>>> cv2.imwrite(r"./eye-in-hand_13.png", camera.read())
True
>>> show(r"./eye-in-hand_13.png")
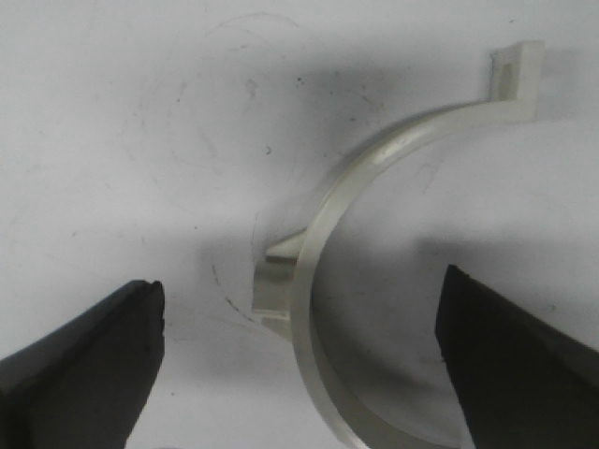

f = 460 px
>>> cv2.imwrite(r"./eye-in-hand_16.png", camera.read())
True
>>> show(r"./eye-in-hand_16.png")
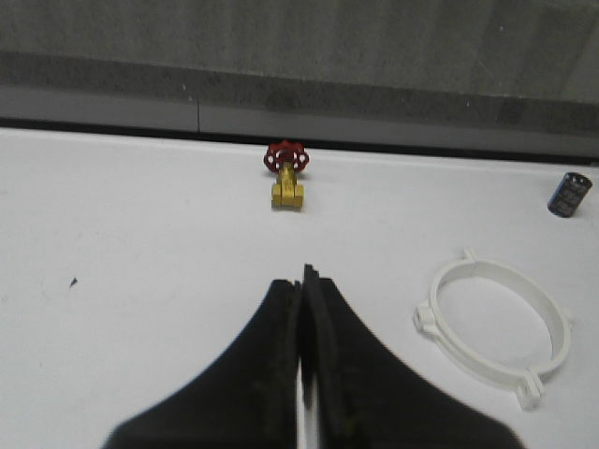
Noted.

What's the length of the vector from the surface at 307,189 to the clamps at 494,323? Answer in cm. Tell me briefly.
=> About 23.9cm apart.
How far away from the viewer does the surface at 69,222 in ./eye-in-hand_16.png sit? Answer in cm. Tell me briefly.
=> 44.9cm from the camera.
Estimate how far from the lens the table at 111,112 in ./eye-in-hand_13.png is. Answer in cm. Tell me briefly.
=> Its depth is about 14.9cm.
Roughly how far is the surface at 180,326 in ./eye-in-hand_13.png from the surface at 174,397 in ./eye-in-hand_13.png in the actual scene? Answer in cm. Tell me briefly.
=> I'd say 2.6cm.
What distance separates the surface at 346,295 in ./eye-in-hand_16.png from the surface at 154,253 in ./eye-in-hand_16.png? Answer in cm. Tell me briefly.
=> 18.3cm
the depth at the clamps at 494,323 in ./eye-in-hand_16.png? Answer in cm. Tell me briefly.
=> Approximately 41.3cm.
